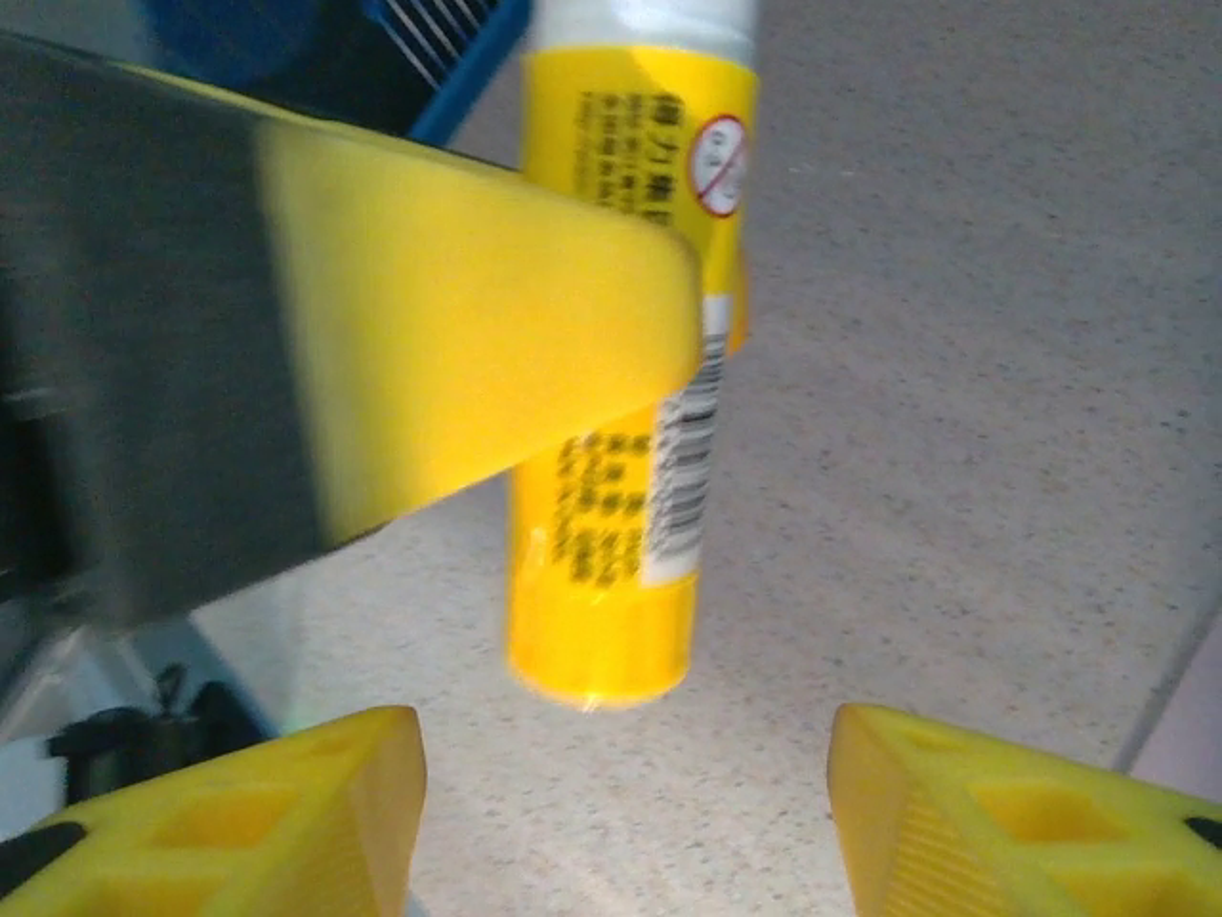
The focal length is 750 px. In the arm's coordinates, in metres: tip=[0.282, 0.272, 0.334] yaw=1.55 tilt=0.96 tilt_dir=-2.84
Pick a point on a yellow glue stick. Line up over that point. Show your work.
Yellow glue stick: at (638, 85)
Where the gripper would land: (624, 744)
Gap right in the image ≈ 0.022 m
Gap up in the image ≈ 0.054 m
Image right, in the arm's axes = (cos(yaw), sin(yaw)) = (cos(1.55), sin(1.55)) = (0.021, 1.000)
Image up, in the arm's axes = (-sin(yaw), cos(yaw)) = (-1.000, 0.021)
Move = gap right × image right + gap up × image up = 0.022 × (0.021, 1.000) + 0.054 × (-1.000, 0.021) = (-0.054, 0.023) m
Target = tip + move = (0.282, 0.272) + (-0.054, 0.023) = (0.228, 0.295) m
Distance to move = √((-0.054)² + 0.023²) = 0.059 m
Lined up before moving (within 0.02 m)? 0.059 ≥ 0.02, so no
